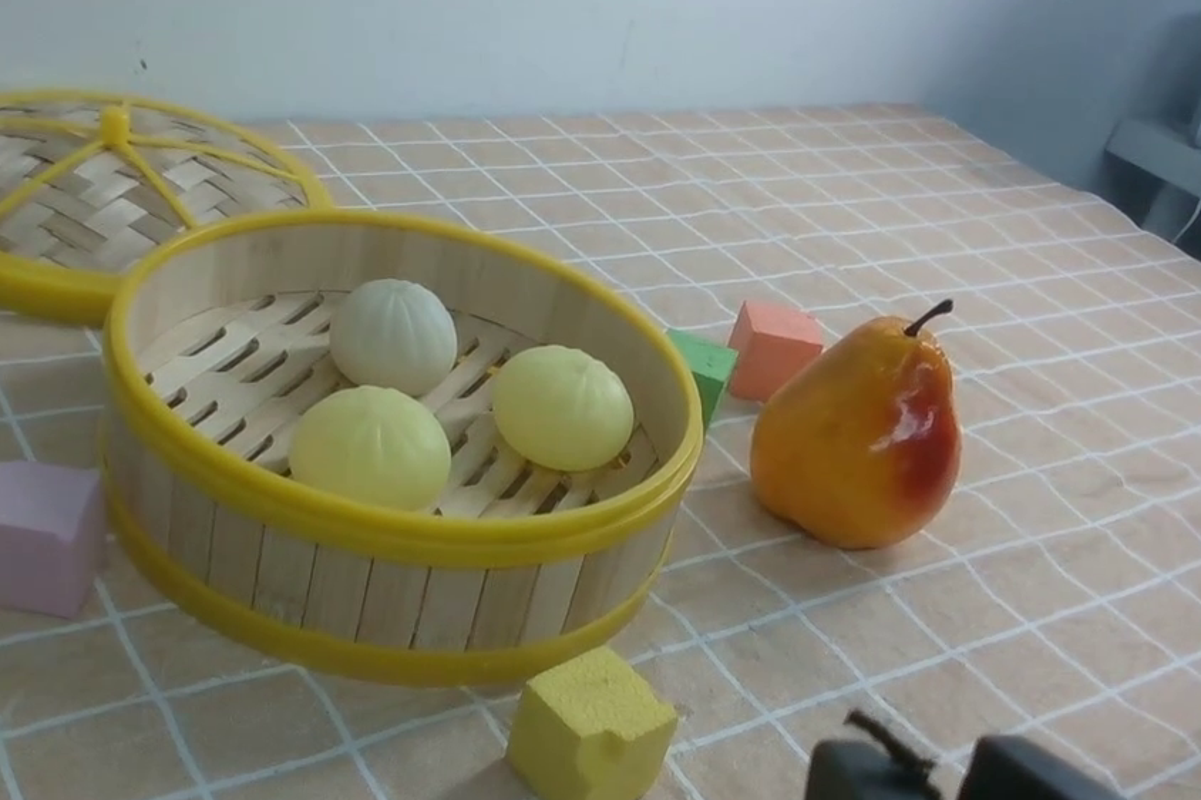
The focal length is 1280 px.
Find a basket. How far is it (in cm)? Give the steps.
Position in the image: (474, 591)
Endpoints: (109, 375), (673, 523)
Apparent span = sqrt((673 - 109)**2 + (523 - 375)**2) = 583 px
Actual span ~ 19.5 cm
Depth = focal length * actual span / apparent span = 1280 * 19.5 / 583 = 42.8 cm
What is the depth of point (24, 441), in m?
0.49
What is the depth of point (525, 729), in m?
0.40
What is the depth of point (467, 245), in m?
0.56
